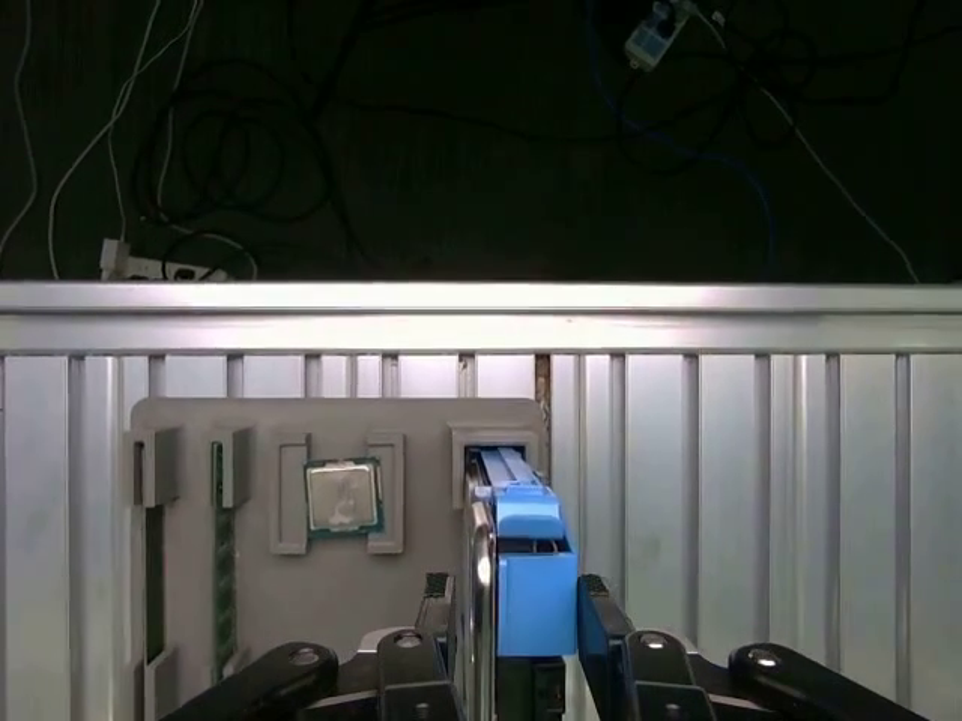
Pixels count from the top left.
<question>Set the gripper width for the processor chip: how wide is it?</question>
<answer>0.035 meters</answer>
<question>Of the grey holder tray and the disk, which has the smaller depth?</question>
<answer>Should be the disk.</answer>
